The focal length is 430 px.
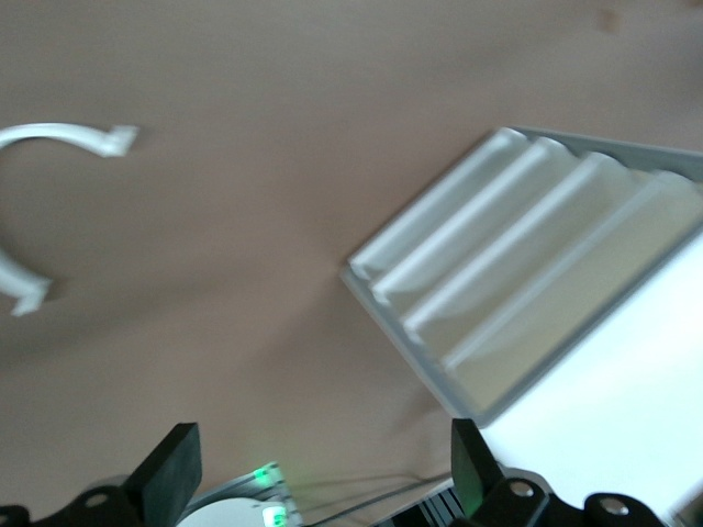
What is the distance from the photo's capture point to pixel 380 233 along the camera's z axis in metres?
0.521

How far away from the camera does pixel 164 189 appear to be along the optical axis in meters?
0.416

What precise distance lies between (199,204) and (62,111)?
13.6 cm

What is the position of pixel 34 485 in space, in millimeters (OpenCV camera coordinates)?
(-372, 253, 491)

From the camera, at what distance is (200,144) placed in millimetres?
412

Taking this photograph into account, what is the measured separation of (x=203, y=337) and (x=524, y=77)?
493 millimetres

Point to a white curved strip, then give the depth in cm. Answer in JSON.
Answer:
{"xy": [55, 132], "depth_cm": 35.9}

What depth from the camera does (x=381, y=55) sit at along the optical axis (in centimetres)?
44.1

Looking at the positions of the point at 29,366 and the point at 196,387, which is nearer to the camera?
the point at 29,366

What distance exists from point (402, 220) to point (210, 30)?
279 millimetres

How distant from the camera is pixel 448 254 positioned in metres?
0.470

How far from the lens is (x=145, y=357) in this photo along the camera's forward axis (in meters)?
0.478

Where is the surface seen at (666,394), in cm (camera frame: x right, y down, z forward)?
(25.4, 10.3, 34.4)

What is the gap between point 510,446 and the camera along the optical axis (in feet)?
0.995

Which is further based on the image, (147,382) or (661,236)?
(147,382)

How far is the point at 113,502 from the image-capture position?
10.2 centimetres

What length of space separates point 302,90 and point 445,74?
165 millimetres
